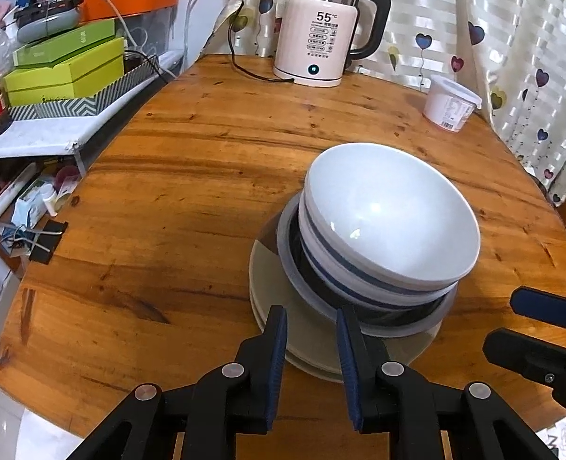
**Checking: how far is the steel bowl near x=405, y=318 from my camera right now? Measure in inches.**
5.8 inches

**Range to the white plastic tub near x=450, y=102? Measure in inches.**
17.3 inches

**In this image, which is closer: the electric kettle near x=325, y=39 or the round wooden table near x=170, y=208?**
The round wooden table

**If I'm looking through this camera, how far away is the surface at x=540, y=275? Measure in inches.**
10.4 inches

